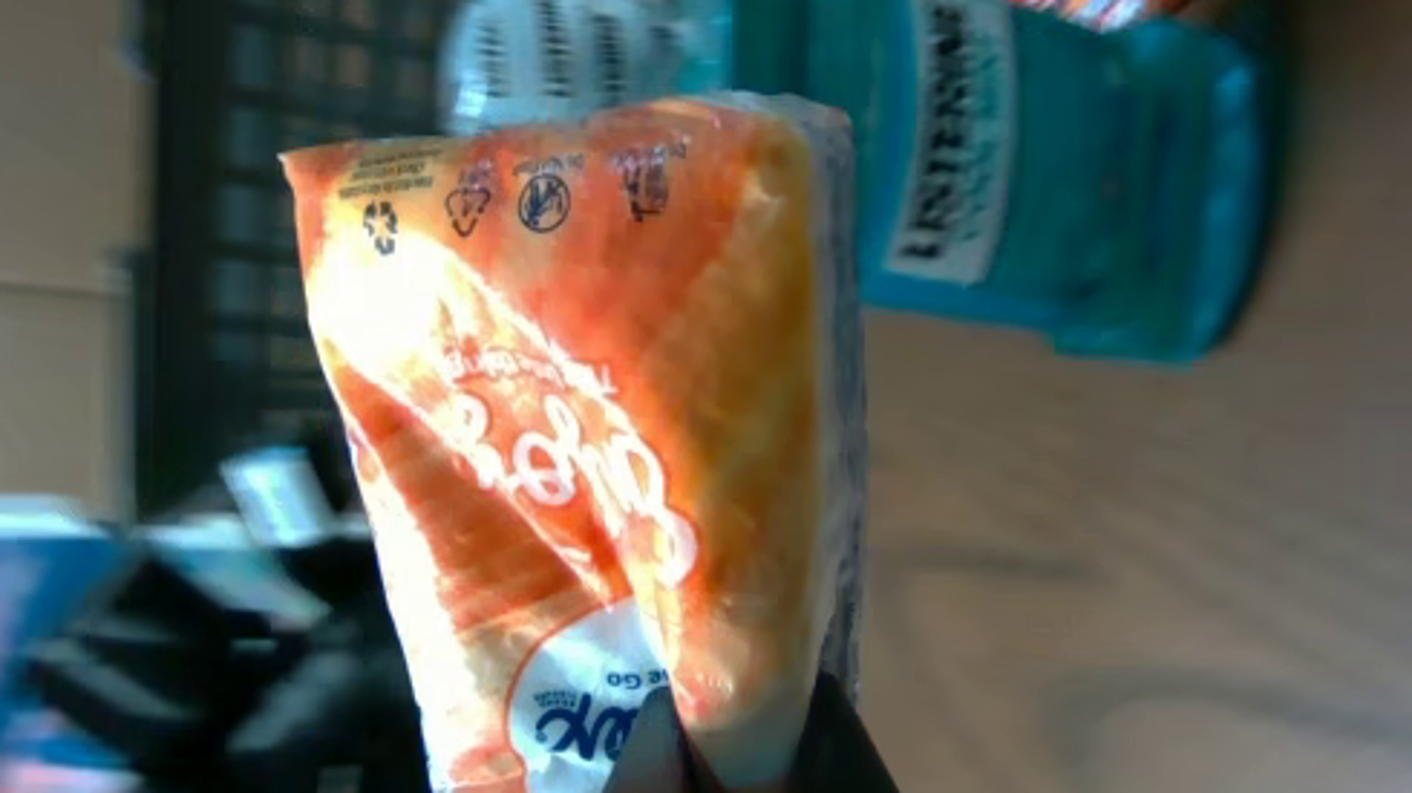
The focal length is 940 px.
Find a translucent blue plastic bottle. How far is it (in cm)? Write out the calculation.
Position in the image: (1056, 139)
Opposite edges: (910, 308), (1002, 1)
Span in pixels = sqrt((1002 - 910)^2 + (308 - 1)^2) = 320 px
Actual span: about 6.3 cm
Depth = focal length * actual span / span in pixels = 940 * 6.3 / 320 = 18.5 cm
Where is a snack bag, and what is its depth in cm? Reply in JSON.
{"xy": [580, 278], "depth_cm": 7.9}
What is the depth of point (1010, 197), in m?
0.183
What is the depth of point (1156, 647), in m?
0.226
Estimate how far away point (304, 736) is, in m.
0.384
